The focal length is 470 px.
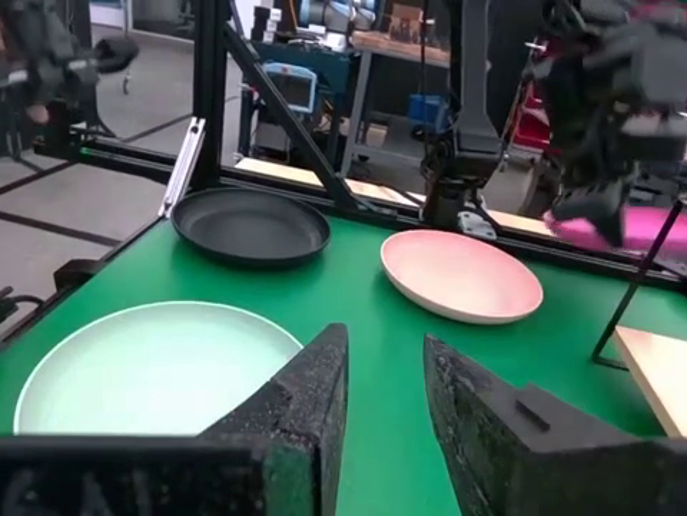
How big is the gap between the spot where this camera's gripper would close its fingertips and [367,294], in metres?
0.38

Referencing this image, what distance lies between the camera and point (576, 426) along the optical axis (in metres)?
0.06

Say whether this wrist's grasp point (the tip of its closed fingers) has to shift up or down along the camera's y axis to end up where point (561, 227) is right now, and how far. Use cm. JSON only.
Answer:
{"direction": "up", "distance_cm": 5.1}

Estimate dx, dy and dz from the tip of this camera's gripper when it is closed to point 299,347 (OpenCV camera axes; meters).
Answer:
(-0.043, 0.051, 0.254)

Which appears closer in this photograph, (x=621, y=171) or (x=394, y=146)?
(x=621, y=171)

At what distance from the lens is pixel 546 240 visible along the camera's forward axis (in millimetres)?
687

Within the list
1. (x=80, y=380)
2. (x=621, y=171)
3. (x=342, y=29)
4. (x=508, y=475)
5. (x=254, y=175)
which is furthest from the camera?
(x=342, y=29)

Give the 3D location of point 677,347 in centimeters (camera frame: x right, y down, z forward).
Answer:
(30.8, 8.3, 43.1)

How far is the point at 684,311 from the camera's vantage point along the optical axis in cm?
59.5

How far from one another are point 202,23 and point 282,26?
2.08 meters

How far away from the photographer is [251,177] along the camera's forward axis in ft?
2.31

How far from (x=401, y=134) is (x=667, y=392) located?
2814mm

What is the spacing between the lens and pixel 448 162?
23.86 inches

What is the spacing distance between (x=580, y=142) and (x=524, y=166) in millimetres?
3304

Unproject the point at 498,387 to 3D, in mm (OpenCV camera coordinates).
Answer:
(24, 20, 73)

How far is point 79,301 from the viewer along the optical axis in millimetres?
391

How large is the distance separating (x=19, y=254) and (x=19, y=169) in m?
0.89

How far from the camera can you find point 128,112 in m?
3.33

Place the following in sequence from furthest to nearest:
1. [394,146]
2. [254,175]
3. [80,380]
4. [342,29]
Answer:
[394,146], [342,29], [254,175], [80,380]

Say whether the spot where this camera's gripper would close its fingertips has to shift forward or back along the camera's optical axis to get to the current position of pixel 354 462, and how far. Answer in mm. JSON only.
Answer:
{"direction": "forward", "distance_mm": 195}

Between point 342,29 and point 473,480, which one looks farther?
point 342,29

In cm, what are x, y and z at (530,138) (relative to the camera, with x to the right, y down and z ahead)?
(136.3, -87.3, 341.6)

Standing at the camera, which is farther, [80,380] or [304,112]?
[304,112]

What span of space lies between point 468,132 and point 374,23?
2359 mm

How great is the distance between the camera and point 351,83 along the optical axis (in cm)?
249.4

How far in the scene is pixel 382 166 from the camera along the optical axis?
9.450ft

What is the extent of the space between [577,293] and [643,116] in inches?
9.49
